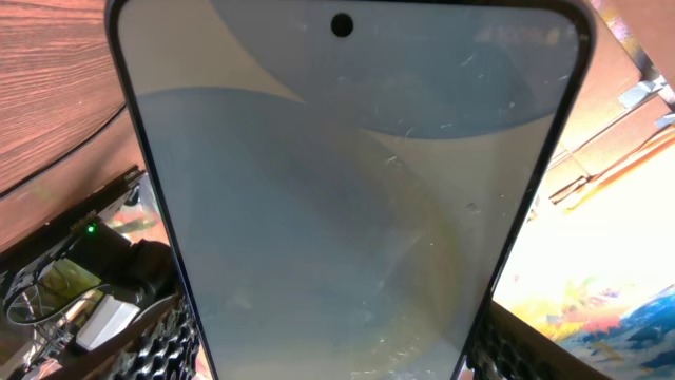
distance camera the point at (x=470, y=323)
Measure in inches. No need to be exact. 3 in
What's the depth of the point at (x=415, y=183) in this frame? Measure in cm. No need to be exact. 7 cm
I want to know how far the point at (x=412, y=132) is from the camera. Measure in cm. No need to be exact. 6 cm
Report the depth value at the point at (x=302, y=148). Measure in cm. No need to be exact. 6 cm
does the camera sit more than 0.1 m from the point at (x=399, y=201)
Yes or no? No
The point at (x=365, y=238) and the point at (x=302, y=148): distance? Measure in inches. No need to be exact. 1 in
